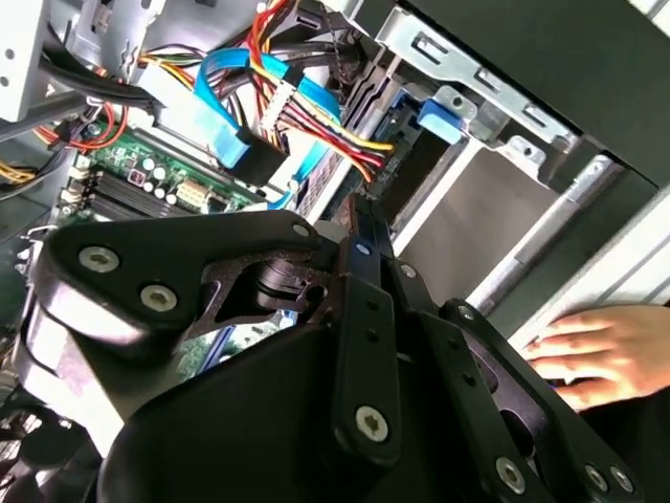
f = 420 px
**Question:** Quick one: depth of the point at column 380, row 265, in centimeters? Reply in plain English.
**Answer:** Measured from the camera, the point at column 380, row 265 is 13.0 cm away.

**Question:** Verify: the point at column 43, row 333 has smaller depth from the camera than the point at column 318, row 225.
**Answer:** Yes.

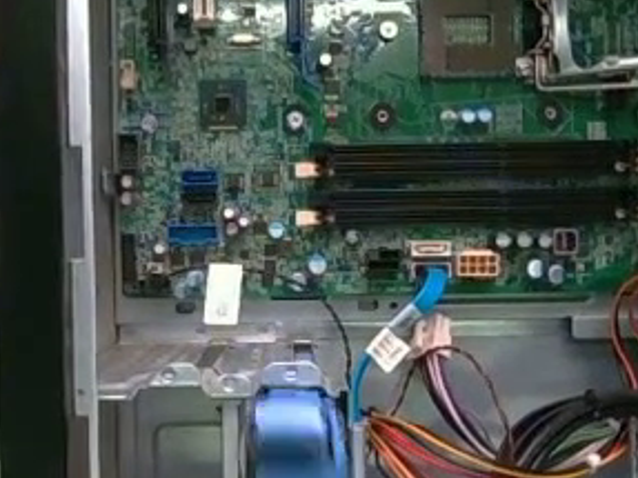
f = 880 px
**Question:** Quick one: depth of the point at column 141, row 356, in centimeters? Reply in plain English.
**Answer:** Measured from the camera, the point at column 141, row 356 is 33.5 cm away.

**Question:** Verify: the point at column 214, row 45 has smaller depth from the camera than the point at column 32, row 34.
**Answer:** No.

